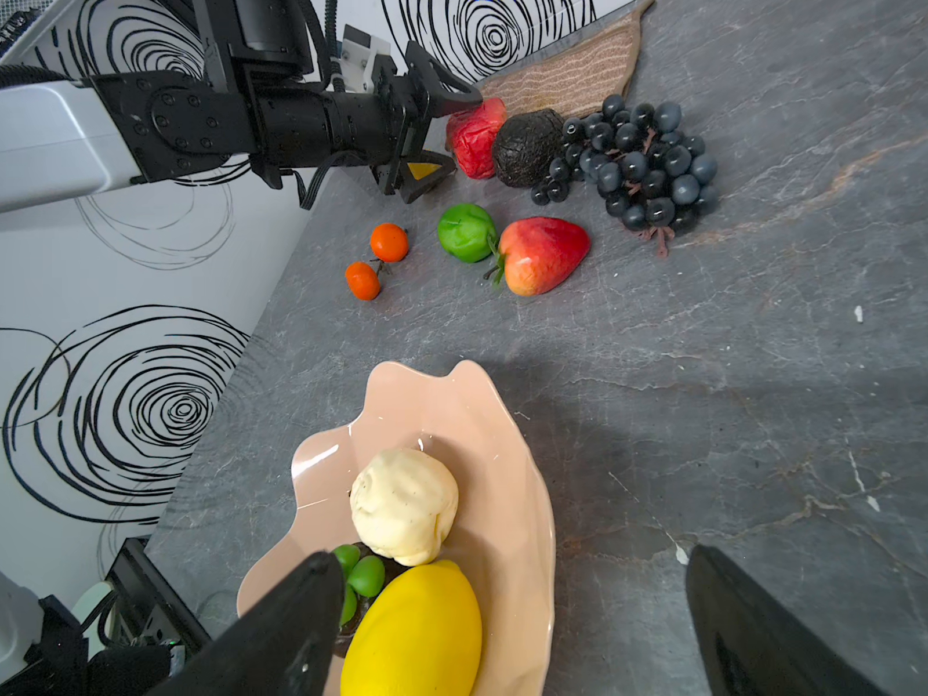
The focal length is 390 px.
Suppose the camera were aimed squarely at the yellow lemon at (415, 648). Which way, right or left, should it pan to center the dark round fruit at (666, 119)?
Options: left | right
Answer:
right
If the dark round fruit at (666, 119) were pushed directly toward the centre of the photo, which way would it move in the image, right or left?
Options: right | left
Answer:
left
